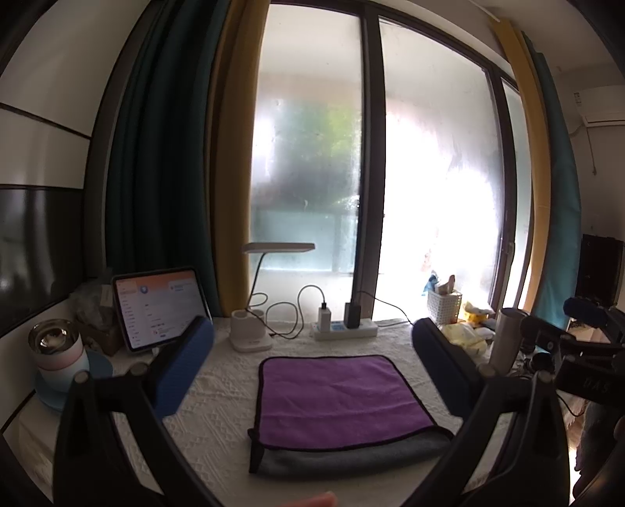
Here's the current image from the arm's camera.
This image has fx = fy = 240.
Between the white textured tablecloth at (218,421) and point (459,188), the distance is 113.8 centimeters.
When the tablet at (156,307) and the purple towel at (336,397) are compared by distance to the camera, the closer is the purple towel.
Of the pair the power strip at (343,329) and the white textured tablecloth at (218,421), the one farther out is the power strip.
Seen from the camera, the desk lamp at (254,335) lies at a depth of 58.4 centimeters.
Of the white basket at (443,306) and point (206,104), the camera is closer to point (206,104).
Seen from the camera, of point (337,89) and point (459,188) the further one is point (459,188).
